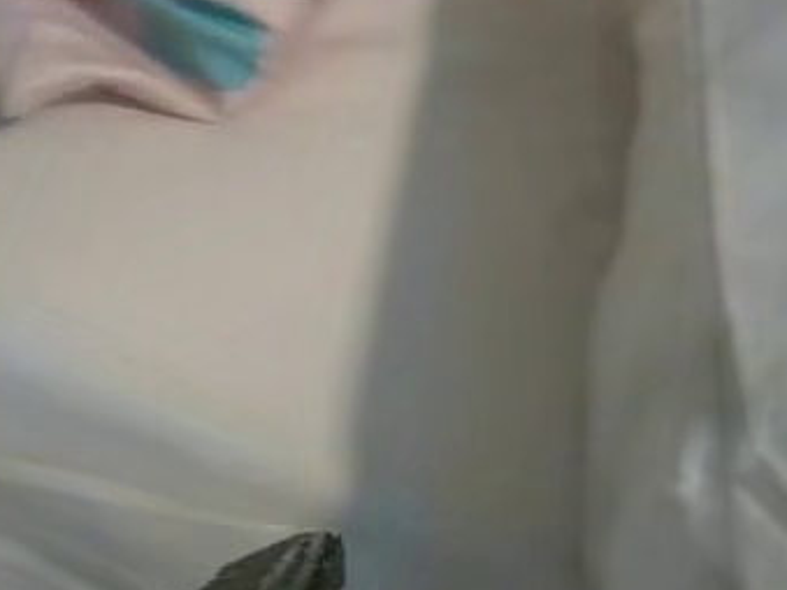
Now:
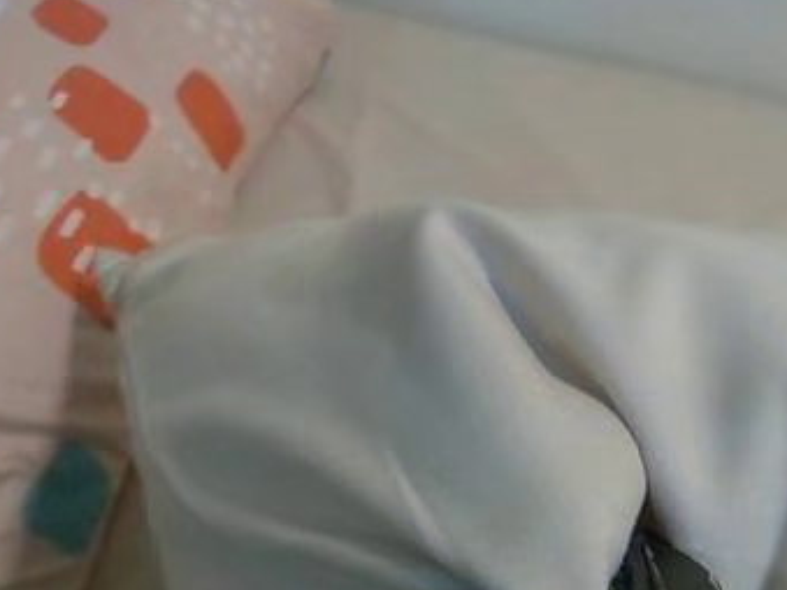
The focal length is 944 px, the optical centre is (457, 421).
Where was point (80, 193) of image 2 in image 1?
out of view
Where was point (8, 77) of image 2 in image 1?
out of view
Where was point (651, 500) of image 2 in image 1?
moved
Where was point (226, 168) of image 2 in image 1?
out of view
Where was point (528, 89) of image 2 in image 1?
out of view
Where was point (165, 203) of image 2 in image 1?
out of view
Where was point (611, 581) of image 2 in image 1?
on the gripper
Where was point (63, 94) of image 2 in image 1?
out of view
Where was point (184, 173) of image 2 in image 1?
out of view
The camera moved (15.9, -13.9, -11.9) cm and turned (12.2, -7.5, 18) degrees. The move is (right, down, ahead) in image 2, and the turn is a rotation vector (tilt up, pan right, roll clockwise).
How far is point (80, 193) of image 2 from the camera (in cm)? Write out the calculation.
Match in image 1: out of view, so can't triangulate
Depth by eye ≈ 47.9 cm
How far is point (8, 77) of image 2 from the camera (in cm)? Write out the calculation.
Match in image 1: out of view, so can't triangulate
Depth by eye ≈ 48.3 cm
